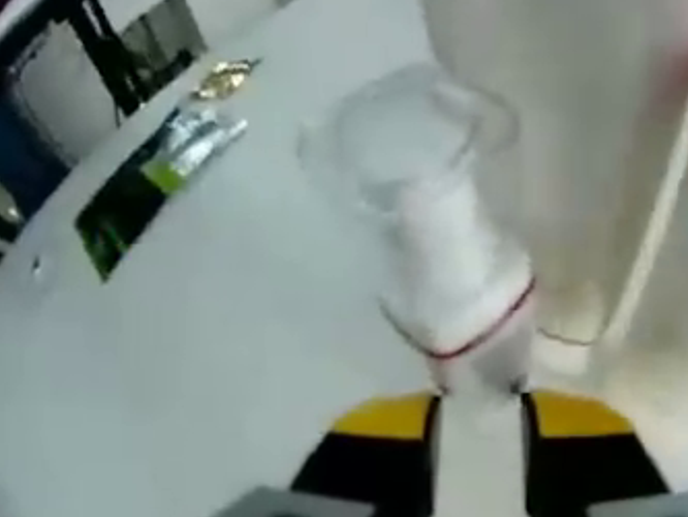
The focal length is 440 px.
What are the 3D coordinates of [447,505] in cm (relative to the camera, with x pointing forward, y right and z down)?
(13.2, 2.9, 8.8)

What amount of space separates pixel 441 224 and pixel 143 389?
207 millimetres

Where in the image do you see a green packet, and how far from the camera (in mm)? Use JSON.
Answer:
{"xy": [158, 174], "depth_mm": 318}

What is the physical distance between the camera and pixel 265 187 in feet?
0.85

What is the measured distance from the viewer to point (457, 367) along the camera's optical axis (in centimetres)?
8.4

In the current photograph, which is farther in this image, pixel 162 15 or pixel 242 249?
pixel 162 15

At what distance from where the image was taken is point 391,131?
6.2 centimetres

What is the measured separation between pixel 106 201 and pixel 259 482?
27.2 cm

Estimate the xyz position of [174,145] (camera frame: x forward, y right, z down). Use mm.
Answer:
(335, -146, -85)

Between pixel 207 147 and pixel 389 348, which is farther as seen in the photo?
pixel 207 147

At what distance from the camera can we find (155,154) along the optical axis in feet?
1.12

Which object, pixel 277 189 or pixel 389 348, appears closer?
pixel 389 348

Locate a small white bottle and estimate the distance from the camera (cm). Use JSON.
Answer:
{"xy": [443, 274], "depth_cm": 6.5}

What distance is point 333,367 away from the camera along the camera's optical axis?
178 mm

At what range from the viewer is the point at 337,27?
369mm

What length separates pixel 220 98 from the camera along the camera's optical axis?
14.12 inches

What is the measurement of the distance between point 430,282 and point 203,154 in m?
0.28

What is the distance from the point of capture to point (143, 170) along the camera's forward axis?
1.089ft
